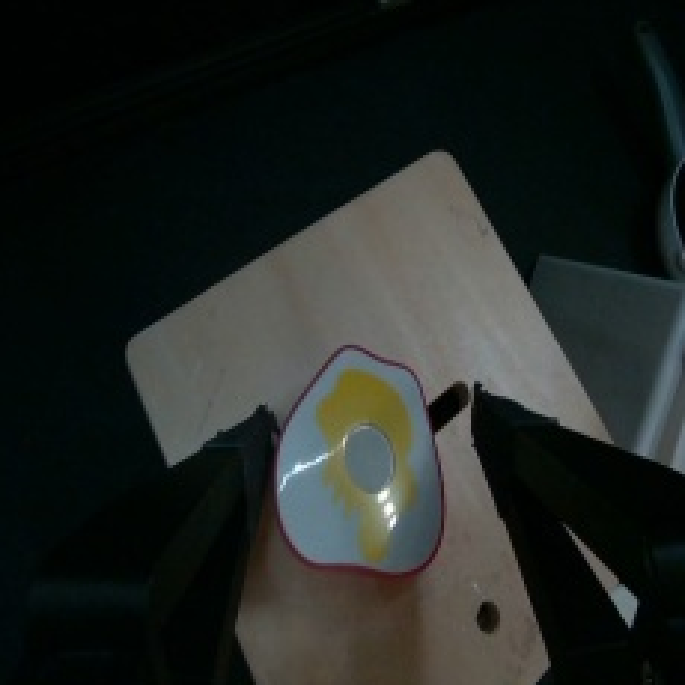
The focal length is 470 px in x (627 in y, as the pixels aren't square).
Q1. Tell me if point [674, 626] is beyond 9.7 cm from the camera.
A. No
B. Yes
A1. A

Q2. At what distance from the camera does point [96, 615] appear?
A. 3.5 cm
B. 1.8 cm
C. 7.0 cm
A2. C

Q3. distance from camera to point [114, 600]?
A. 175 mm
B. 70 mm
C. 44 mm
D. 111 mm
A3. B

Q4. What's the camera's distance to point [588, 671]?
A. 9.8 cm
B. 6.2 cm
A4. A

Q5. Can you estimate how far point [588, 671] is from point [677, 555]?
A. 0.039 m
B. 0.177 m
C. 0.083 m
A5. A

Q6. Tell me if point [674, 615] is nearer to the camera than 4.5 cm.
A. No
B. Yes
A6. A

